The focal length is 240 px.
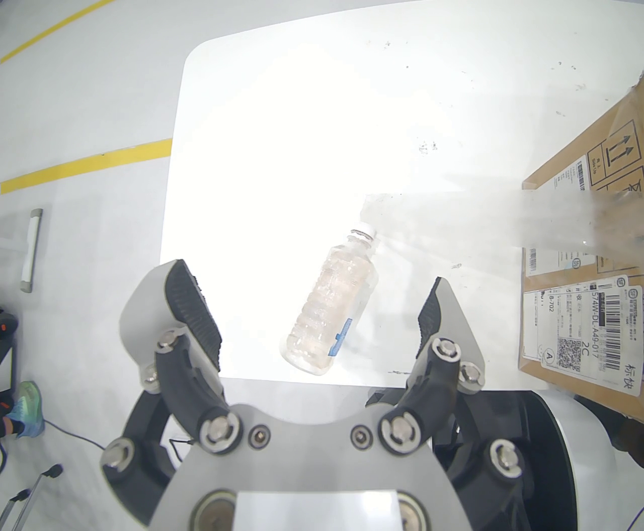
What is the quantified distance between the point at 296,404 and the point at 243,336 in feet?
2.093

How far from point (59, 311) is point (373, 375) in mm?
1604

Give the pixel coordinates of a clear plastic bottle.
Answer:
[332, 306]

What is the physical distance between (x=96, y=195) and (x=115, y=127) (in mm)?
392

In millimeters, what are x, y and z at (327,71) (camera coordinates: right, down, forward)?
(23, -312, 371)

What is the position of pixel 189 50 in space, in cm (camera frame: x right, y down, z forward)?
(-67.1, -118.2, 122.6)

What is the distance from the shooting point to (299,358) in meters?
0.264

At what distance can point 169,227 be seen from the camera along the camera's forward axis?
383mm

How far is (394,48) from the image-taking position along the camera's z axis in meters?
0.355

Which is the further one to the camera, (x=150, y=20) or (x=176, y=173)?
(x=150, y=20)

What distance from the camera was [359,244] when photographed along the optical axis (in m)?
0.280

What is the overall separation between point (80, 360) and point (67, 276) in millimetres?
429

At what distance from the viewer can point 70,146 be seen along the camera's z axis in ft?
4.224

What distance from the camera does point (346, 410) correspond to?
81.2 centimetres

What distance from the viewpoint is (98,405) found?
1.027m

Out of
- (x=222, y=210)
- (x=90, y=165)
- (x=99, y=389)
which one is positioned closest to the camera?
(x=222, y=210)

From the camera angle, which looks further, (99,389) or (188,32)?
(188,32)

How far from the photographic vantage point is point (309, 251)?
33.6cm
